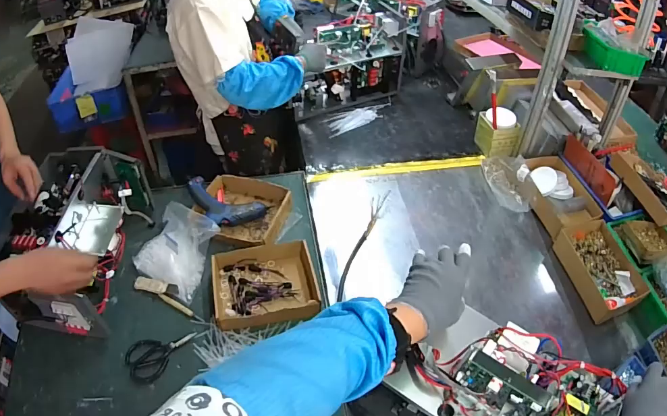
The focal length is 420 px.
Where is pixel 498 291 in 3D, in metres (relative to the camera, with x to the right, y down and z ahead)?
(0.385, 0.197, 0.902)

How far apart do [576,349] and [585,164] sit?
1.762 feet

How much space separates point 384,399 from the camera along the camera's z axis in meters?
0.703

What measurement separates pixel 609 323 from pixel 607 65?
67.5cm

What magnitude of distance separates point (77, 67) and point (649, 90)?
3.330 metres

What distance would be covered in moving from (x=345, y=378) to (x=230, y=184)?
0.818 metres

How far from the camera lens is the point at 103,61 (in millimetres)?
1914

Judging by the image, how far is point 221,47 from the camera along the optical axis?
931 mm

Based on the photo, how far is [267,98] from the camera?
106.8 centimetres

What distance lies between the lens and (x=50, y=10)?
2134 millimetres

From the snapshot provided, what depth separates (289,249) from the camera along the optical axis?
0.940 m

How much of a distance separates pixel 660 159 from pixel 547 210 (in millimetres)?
771

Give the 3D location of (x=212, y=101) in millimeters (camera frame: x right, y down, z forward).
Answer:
(-351, -310, 1141)

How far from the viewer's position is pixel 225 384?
0.286 metres

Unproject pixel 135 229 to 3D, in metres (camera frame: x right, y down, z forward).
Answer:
(-0.486, 0.055, 0.939)

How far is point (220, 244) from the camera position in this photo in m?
0.965

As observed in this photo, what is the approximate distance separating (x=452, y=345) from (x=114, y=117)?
1814mm

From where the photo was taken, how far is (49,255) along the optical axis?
0.533 metres
